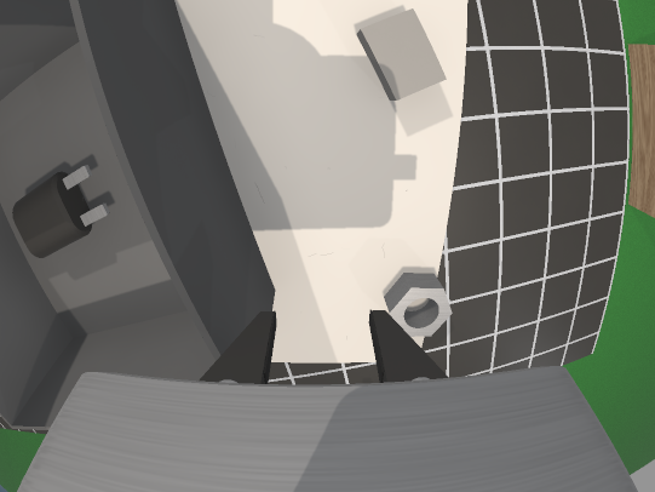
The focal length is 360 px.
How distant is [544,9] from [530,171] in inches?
3.71

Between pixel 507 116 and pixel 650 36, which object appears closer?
pixel 507 116

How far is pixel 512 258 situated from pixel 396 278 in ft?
0.25

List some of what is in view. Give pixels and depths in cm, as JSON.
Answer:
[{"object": "block", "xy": [401, 55], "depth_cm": 13.6}, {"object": "nut", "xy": [424, 315], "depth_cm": 19.9}, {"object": "bin", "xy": [57, 125], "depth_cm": 14.5}, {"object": "charger", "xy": [56, 213], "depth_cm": 14.3}]

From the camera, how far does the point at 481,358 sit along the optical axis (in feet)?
0.76

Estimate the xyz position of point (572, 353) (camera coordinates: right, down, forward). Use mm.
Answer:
(205, 87, 239)

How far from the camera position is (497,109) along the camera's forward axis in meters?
0.16

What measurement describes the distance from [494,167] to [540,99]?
0.159 feet

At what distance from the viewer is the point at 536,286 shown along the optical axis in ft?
0.68

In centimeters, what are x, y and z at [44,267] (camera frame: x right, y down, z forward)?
(-18.3, 1.2, 17.9)

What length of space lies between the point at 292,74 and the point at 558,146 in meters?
0.15

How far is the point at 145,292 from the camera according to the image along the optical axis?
189 mm

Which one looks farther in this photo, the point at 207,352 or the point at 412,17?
the point at 207,352

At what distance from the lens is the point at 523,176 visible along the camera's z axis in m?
0.18

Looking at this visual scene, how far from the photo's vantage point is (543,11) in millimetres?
138

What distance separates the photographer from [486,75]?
0.506ft

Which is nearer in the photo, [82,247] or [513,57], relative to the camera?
[513,57]

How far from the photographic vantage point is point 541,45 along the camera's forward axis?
0.15m
